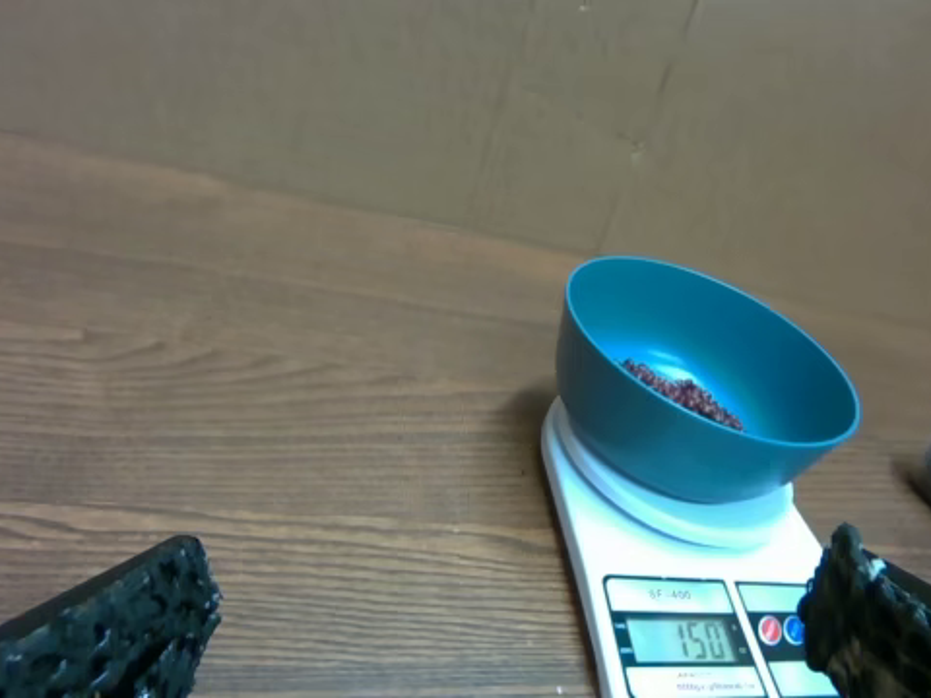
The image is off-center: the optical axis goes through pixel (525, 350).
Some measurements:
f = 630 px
- Express the location of the display relative to the camera as a 3D vector in millimeters, with the axes being x right, y down, z forward.
= (66, 129, 278)
